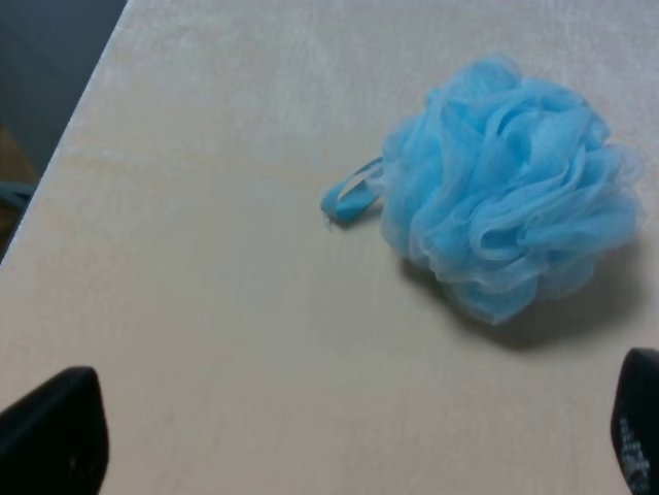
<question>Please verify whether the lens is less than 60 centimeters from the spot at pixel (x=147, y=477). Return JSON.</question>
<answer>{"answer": true}</answer>
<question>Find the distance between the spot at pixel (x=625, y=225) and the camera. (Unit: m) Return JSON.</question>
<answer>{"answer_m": 0.324}</answer>
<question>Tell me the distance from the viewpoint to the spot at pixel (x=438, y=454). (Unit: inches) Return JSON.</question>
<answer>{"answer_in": 12.8}</answer>
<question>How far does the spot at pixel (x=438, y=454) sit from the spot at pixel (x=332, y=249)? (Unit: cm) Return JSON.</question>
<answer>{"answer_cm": 14.0}</answer>
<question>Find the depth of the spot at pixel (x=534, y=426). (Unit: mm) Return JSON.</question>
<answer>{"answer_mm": 335}</answer>
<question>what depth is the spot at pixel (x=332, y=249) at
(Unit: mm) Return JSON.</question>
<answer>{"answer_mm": 398}</answer>
